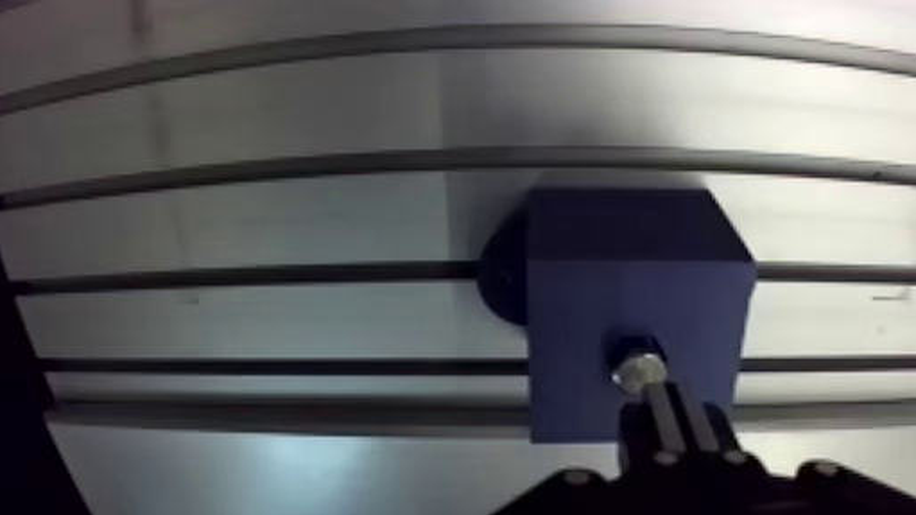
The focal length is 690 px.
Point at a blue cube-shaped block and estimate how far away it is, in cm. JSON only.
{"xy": [640, 268], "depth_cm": 21.8}
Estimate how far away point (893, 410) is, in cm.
33.4
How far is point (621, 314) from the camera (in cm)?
22.6
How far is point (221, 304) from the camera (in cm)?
30.2
